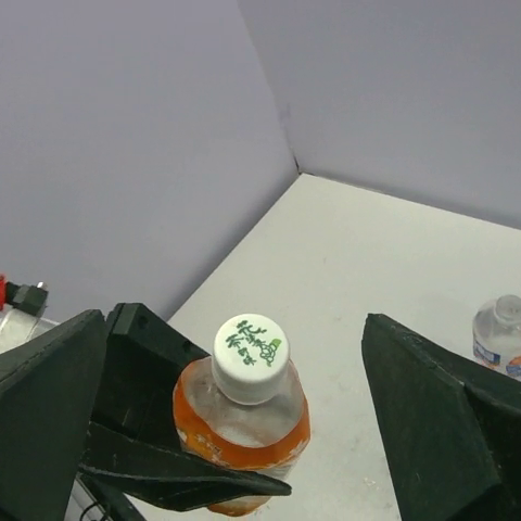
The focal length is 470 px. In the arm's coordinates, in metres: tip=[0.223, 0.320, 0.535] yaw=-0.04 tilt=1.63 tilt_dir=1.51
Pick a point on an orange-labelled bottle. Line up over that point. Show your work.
Orange-labelled bottle: at (240, 407)
Where the gripper would land: (267, 372)
Error right in the picture: about -0.019 m
Error up in the picture: about 0.000 m
Picture right, in the arm's axes = (cos(yaw), sin(yaw)) = (cos(-0.04), sin(-0.04)) = (0.999, -0.040)
Picture up, in the arm's axes = (-sin(yaw), cos(yaw)) = (0.040, 0.999)
Move = error right * picture right + error up * picture up = -0.019 * (0.999, -0.040) + 0.000 * (0.040, 0.999) = (-0.019, 0.001) m
Target = tip + move = (0.223, 0.320) + (-0.019, 0.001) = (0.204, 0.321) m
Distance to move = sqrt((-0.019)^2 + 0.001^2) = 0.019 m
Lined up already (within 0.02 m)? 0.019 < 0.02, so yes
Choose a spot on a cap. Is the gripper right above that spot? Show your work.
Cap: at (250, 342)
Where the gripper would land: (267, 372)
Error right in the picture: about -0.005 m
Error up in the picture: about 0.012 m
Picture right, in the arm's axes = (cos(yaw), sin(yaw)) = (cos(-0.04), sin(-0.04)) = (0.999, -0.040)
Picture up, in the arm's axes = (-sin(yaw), cos(yaw)) = (0.040, 0.999)
Move = error right * picture right + error up * picture up = -0.005 * (0.999, -0.040) + 0.012 * (0.040, 0.999) = (-0.005, 0.012) m
Target = tip + move = (0.223, 0.320) + (-0.005, 0.012) = (0.218, 0.332) m
Distance to move = sqrt((-0.005)^2 + 0.012^2) = 0.013 m
Lined up (within 0.02 m)? 0.013 < 0.02, so yes
